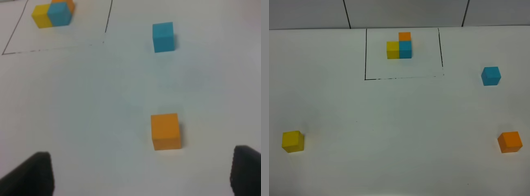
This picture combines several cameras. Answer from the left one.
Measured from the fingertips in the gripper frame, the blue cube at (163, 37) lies 6.1 cm right, 0.5 cm up and 37.9 cm forward.
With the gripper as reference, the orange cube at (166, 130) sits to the right.
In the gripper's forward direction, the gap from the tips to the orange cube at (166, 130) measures 21.1 cm.
